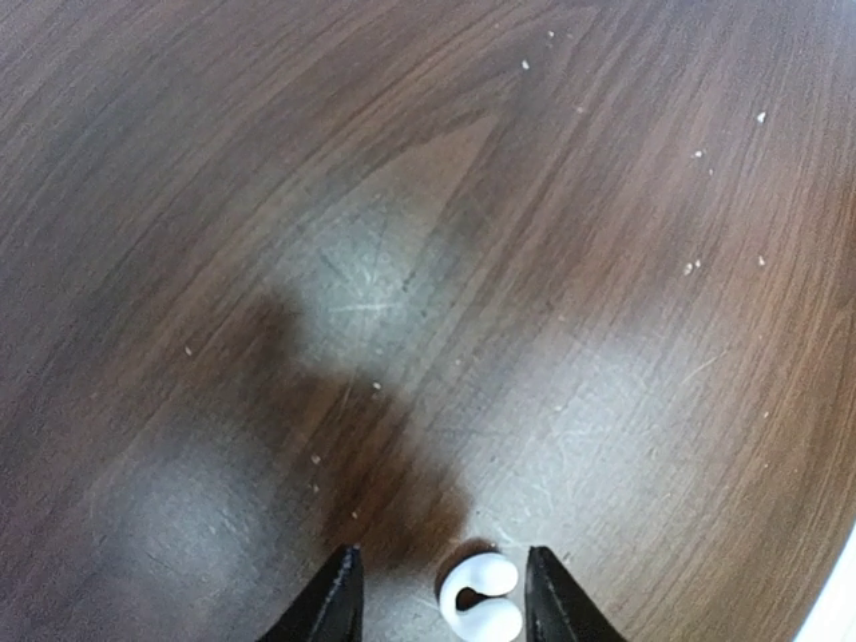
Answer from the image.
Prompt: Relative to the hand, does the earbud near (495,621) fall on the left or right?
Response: Right.

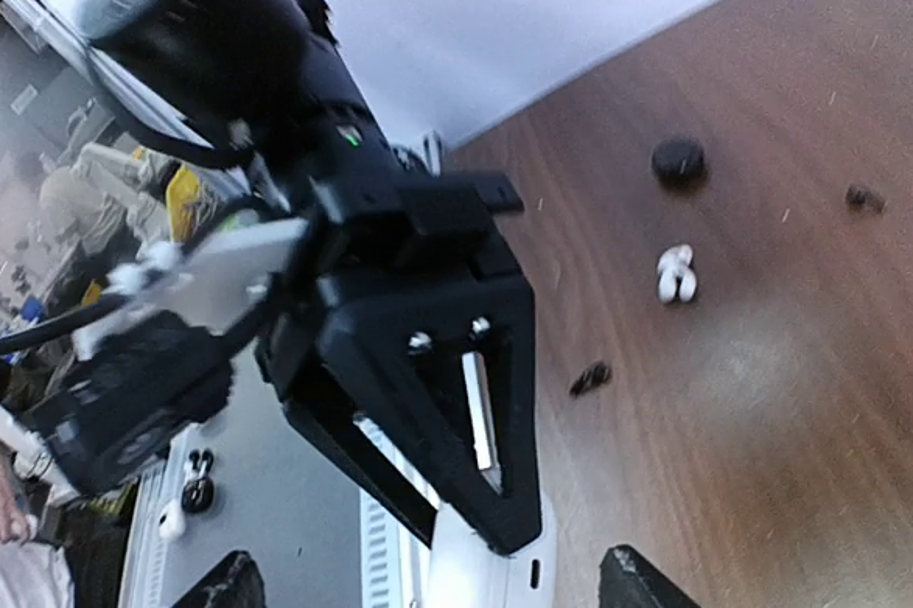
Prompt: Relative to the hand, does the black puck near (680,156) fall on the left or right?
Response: Right.

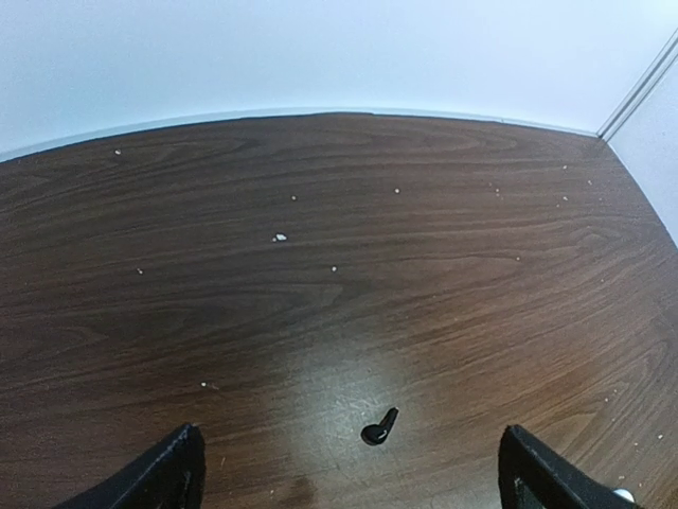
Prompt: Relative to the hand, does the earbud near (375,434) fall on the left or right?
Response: Right.

